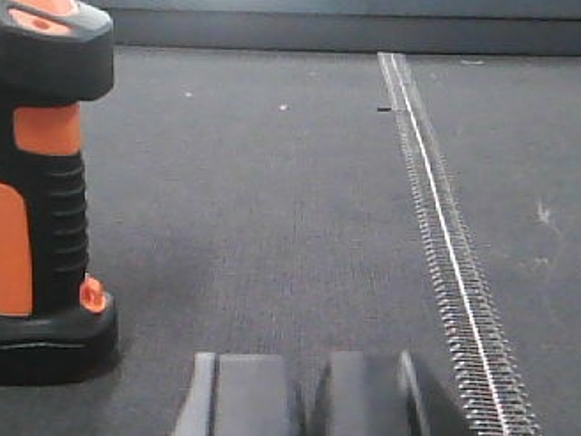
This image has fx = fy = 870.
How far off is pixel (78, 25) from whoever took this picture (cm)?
about 34.0 cm
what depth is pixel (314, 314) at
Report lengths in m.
about 0.450 m
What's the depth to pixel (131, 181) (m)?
about 0.608 m
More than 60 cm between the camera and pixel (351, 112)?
yes
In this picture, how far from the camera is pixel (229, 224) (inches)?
about 21.6 in
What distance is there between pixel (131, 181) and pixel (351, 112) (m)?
about 0.231 m
